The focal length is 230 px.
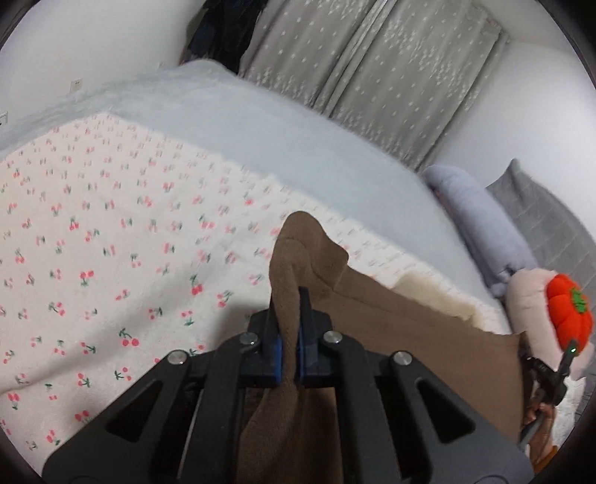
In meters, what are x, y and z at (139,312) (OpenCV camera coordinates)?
(-0.117, 0.056, 0.143)

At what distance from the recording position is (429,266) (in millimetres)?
403

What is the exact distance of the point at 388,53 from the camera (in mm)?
1322

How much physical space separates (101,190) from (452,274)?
0.711 metres

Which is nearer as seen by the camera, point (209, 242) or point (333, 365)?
point (333, 365)

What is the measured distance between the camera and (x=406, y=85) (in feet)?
4.883

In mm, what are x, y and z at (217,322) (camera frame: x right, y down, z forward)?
(-58, 66, 169)

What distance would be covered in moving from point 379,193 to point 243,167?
388mm

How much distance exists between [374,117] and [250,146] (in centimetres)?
177.1

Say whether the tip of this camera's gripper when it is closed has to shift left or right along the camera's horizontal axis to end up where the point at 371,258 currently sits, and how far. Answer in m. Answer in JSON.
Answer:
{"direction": "right", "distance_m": 0.121}

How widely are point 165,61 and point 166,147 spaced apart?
1.532 metres

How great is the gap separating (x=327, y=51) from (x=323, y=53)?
3.3cm

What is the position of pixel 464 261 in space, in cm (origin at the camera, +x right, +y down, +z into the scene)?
(57.9, 7.4, 60.6)

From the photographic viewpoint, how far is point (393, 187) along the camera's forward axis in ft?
2.267

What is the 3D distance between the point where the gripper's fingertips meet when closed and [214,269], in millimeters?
103

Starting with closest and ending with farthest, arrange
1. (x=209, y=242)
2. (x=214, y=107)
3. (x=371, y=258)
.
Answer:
1. (x=209, y=242)
2. (x=371, y=258)
3. (x=214, y=107)

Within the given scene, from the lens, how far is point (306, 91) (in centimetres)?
162.1

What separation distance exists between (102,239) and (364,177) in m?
0.615

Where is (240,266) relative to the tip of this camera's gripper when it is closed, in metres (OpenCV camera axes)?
(-0.049, -0.009, 0.091)

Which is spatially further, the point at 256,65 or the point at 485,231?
the point at 256,65

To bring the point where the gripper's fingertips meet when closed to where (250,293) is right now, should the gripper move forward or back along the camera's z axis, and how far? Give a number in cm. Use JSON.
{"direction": "forward", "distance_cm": 7.2}

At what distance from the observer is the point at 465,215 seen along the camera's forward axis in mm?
774

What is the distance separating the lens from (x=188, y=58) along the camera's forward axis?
49.11 inches

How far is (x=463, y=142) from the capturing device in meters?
1.605

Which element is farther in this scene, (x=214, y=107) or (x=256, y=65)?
(x=256, y=65)

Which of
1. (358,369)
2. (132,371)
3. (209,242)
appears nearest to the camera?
(358,369)

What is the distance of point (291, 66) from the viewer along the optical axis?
1485 mm
